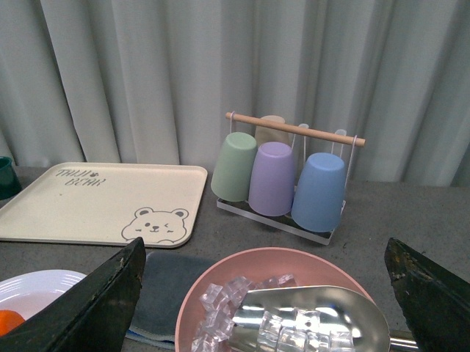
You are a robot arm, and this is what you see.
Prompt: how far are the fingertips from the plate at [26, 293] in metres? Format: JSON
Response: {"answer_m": 0.434}

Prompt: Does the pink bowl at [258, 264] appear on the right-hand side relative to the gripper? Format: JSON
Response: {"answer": true}

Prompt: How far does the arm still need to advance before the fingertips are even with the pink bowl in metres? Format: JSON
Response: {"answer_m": 0.185}

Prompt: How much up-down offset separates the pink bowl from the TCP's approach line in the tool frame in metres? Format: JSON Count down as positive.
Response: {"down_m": 0.202}

